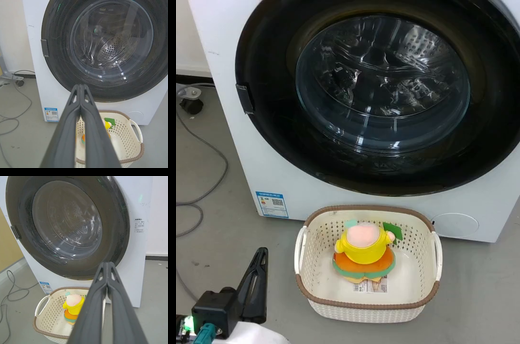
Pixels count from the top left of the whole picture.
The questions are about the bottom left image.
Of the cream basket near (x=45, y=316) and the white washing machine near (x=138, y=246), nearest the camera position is the white washing machine.
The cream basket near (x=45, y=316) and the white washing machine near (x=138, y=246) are 0.532 m apart.
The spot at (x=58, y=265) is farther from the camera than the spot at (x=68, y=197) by 0.130 m.
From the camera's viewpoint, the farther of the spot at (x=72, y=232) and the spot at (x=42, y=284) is the spot at (x=42, y=284).
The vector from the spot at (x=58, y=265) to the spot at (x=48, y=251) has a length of 0.082 m.
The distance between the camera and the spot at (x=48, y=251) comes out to 0.572 m.
